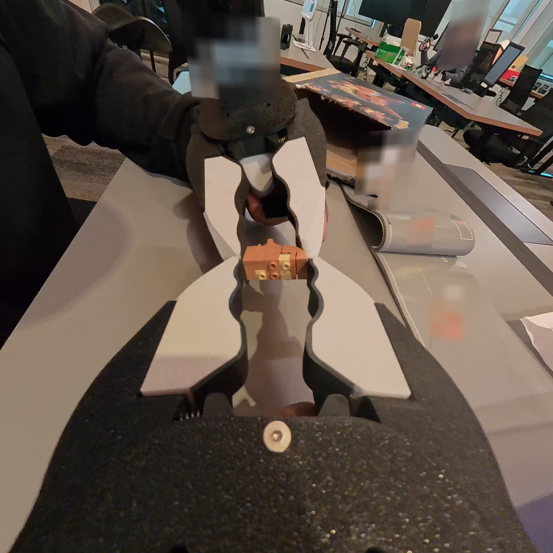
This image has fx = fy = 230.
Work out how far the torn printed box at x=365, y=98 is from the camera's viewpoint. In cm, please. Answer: 44.0 centimeters
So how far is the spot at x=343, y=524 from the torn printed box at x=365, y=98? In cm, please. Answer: 57.4 centimeters
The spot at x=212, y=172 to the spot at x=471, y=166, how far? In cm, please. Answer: 68.1 centimeters
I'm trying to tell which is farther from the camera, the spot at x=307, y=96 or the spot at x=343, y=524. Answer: the spot at x=307, y=96
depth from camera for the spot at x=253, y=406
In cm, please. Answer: 16.2 centimeters
